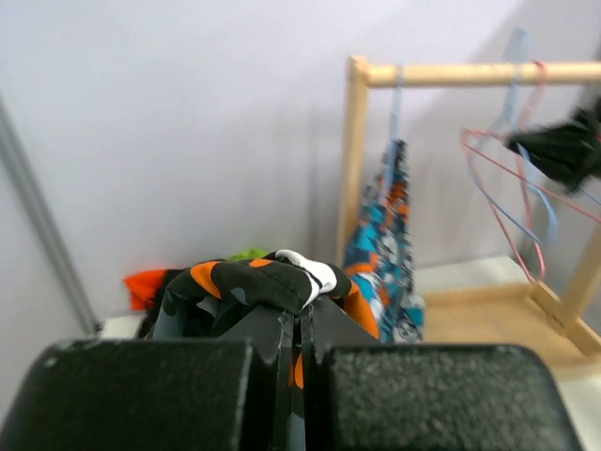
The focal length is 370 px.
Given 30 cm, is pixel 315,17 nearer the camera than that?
No
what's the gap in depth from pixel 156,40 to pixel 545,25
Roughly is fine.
12 cm
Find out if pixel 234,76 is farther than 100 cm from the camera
No
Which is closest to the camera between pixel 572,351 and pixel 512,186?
Pixel 572,351
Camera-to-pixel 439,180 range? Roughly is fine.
86 cm
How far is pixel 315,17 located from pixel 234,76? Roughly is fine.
17 cm
